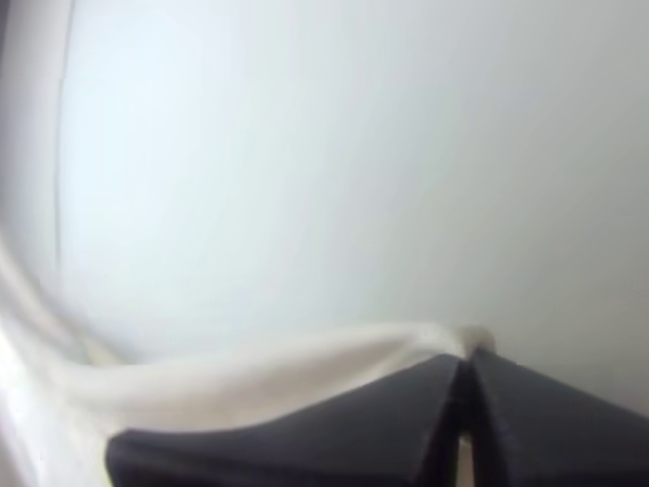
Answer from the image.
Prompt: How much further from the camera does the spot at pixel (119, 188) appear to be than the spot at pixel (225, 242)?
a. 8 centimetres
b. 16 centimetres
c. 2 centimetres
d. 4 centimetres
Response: b

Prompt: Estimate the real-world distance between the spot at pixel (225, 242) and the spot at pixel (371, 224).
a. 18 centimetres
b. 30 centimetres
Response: b

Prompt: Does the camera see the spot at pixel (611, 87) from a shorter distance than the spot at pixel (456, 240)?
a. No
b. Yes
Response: b

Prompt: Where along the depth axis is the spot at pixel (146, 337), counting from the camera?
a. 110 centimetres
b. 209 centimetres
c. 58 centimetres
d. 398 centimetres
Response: a

